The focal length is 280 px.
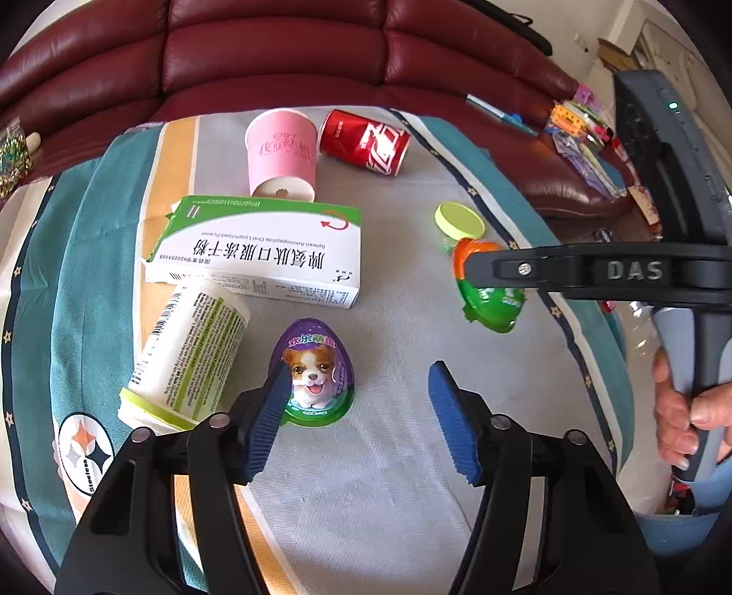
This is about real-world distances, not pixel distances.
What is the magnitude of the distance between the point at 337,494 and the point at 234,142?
14.37 inches

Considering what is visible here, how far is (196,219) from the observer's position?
17.3cm

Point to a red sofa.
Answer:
(274,50)

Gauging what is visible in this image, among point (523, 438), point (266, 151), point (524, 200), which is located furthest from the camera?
point (524, 200)

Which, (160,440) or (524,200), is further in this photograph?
(524,200)

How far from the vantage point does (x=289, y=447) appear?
0.146 m

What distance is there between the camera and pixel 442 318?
217mm

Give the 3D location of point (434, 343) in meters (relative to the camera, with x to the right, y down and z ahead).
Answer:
(0.058, 0.034, 0.204)

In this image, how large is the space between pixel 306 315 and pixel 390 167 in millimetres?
183

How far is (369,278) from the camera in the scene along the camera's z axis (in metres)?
0.220

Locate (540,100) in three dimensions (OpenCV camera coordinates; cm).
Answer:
(95.9, -103.3, 96.8)

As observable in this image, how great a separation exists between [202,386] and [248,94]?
66.3cm

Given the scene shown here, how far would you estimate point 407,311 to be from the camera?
0.213m

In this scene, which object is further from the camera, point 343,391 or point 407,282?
point 407,282

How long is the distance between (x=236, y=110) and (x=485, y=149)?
0.555 meters

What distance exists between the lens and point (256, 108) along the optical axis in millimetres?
454

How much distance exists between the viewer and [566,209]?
741mm

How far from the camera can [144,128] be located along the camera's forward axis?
0.289 metres

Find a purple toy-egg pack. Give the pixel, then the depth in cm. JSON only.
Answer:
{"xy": [316, 371], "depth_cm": 15.1}
